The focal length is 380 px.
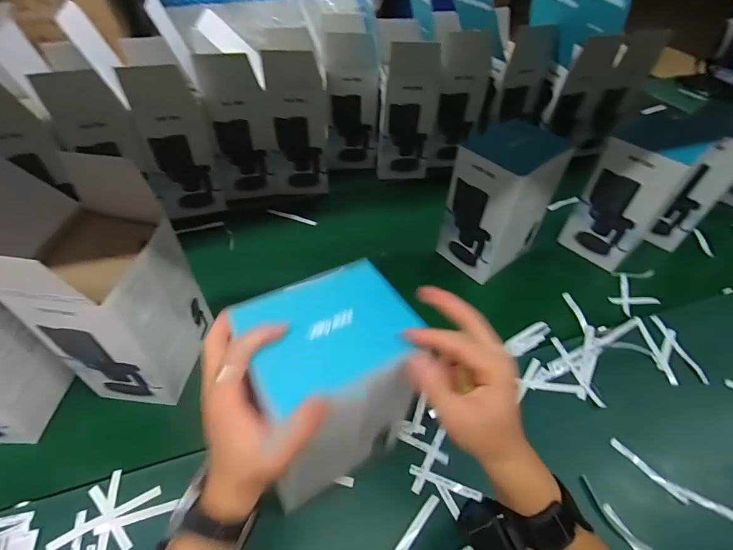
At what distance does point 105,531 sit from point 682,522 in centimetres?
66.2

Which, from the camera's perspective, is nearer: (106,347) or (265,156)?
(106,347)

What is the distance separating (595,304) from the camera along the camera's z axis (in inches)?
26.78

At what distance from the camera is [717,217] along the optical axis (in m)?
0.835

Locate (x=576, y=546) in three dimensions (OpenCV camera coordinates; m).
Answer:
(0.180, 0.232, 0.333)

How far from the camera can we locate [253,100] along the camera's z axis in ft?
2.312

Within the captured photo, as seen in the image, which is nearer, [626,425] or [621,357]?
[626,425]

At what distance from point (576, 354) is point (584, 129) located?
60.5cm

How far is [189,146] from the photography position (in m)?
0.700

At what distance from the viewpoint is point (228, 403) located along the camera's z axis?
28.7 centimetres

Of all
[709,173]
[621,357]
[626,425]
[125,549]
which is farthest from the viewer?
[709,173]

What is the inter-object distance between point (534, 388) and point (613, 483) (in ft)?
0.448

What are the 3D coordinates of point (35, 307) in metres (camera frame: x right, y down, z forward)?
(-0.336, 0.033, 0.381)

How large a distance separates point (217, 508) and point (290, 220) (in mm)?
604

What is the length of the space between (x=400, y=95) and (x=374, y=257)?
33.9cm

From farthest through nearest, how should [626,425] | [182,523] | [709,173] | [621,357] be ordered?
[709,173]
[621,357]
[626,425]
[182,523]

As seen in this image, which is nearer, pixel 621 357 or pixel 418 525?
pixel 418 525

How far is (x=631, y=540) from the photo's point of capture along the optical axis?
440 mm

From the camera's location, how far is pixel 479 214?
2.048 feet

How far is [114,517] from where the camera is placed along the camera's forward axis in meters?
0.438

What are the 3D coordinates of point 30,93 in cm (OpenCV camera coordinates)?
(-51.8, -27.9, 57.4)

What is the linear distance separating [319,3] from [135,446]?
139.0 centimetres

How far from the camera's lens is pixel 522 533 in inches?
12.94
